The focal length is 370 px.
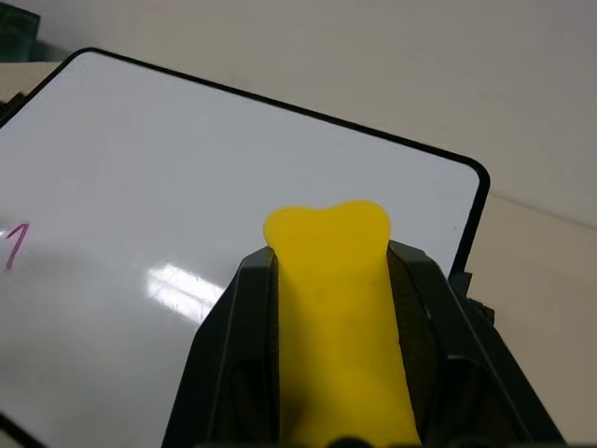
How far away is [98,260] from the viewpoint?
17.7 centimetres

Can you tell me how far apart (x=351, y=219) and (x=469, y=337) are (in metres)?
0.044

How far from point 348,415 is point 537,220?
0.404 metres

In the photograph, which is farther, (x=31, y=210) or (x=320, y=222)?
(x=31, y=210)

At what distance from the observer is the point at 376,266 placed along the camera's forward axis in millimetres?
94

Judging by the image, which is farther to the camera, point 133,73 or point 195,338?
point 133,73

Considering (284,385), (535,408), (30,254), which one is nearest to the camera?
(535,408)

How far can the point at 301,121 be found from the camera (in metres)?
0.212

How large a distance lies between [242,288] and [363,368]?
0.034 metres

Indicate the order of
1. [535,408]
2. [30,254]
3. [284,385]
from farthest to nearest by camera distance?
[30,254], [284,385], [535,408]

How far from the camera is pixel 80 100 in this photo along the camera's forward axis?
232mm

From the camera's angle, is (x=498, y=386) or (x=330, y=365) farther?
(x=330, y=365)

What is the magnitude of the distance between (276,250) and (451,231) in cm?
10.2

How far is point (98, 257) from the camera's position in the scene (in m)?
0.178

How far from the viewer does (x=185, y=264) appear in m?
0.174

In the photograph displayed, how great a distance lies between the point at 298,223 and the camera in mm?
101

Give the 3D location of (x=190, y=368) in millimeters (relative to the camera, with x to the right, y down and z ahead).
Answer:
(-17, 24, 62)

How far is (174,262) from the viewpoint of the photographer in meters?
0.175

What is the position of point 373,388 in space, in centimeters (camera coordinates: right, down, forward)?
(1.8, 3.7, 8.1)

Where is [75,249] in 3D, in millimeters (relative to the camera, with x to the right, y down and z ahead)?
(-108, 13, 181)

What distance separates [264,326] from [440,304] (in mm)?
33

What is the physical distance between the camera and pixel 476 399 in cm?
6.1
